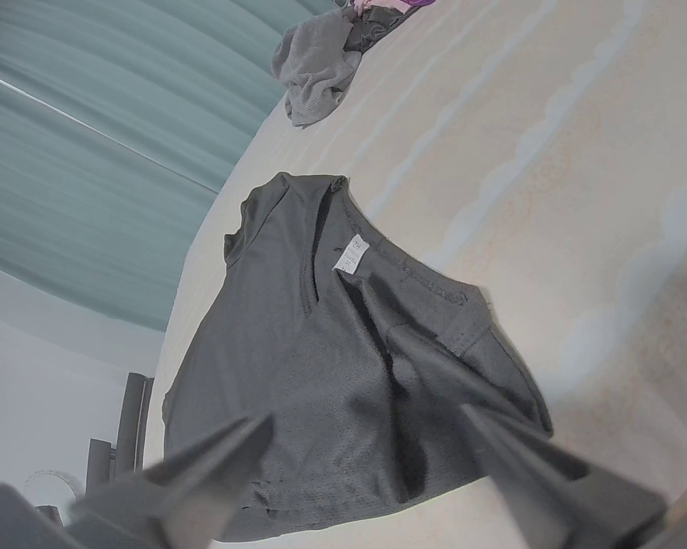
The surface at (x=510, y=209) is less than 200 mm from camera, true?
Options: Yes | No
Yes
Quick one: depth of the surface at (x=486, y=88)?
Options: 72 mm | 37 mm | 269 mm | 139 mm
139 mm
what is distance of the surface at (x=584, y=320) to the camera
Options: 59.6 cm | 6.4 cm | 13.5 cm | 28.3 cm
6.4 cm
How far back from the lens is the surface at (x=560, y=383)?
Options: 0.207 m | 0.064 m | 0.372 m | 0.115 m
0.064 m
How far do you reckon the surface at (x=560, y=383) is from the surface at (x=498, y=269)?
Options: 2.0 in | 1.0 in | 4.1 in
2.0 in
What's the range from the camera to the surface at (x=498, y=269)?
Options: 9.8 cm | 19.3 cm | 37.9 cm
9.8 cm
